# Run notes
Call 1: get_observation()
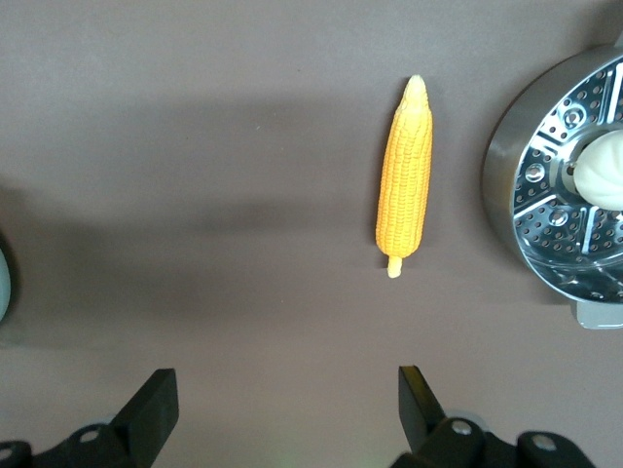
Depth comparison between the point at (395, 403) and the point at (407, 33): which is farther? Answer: The point at (395, 403)
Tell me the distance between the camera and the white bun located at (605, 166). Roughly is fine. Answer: ~35 cm
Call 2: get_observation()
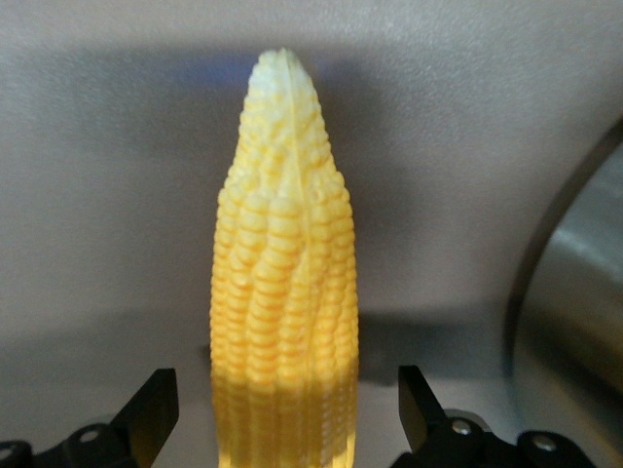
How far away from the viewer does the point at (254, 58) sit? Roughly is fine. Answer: ~11 cm
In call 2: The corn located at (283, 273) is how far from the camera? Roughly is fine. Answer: ~10 cm
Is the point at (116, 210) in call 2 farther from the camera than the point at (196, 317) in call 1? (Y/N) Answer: N
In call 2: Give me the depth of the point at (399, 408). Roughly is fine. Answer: ~15 cm
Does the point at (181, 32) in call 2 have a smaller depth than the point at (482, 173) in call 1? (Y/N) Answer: Y
